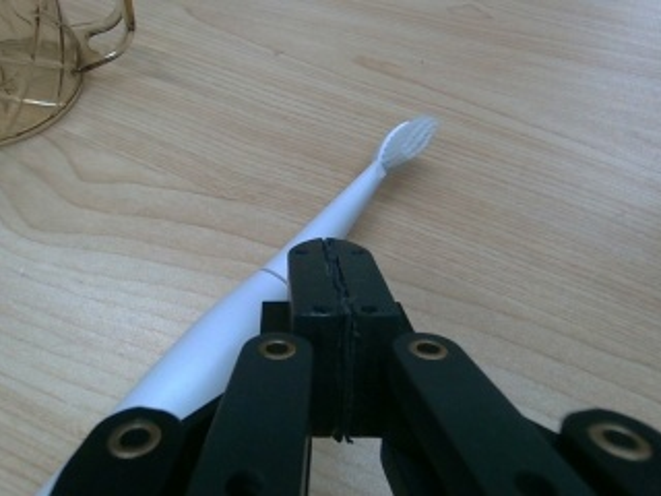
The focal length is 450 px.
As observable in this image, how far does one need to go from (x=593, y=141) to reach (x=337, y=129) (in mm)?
101

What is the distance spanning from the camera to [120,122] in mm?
176

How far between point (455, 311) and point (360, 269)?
64 mm

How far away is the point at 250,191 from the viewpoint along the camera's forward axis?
16.3 cm

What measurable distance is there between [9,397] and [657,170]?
0.773 feet

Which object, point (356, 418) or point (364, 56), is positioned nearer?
point (356, 418)

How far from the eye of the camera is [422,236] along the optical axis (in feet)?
0.52

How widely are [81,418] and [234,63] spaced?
0.510 feet

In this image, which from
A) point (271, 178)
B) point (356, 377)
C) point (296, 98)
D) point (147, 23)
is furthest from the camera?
point (147, 23)

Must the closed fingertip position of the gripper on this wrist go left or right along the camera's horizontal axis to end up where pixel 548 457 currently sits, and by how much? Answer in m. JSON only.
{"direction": "right", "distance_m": 0.026}

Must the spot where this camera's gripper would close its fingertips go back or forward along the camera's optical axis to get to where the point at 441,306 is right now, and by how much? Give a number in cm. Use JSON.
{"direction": "forward", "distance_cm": 3.3}

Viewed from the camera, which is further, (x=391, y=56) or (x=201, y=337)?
(x=391, y=56)

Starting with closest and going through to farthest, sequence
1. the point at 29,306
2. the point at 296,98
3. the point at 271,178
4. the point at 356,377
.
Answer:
the point at 356,377 < the point at 29,306 < the point at 271,178 < the point at 296,98

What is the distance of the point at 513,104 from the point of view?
0.641ft

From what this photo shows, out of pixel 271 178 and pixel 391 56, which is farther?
pixel 391 56

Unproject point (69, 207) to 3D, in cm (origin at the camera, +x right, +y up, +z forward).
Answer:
(-9.5, 1.5, 15.4)

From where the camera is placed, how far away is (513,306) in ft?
0.48

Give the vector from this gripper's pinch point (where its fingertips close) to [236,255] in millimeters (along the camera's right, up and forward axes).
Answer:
(-30, 4, 37)

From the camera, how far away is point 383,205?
16.4 cm

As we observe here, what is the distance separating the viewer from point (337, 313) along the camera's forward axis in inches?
3.07

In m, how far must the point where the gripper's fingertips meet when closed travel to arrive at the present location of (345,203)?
0.04

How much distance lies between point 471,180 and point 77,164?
0.15 m

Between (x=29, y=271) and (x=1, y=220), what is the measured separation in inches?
1.05

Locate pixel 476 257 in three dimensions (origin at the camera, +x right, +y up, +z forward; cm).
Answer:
(4.8, -0.3, 15.6)

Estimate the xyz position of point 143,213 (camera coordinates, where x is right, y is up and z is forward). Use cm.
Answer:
(-6.7, 1.2, 15.5)

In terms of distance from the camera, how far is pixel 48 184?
0.16 m

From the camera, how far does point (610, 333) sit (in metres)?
0.14
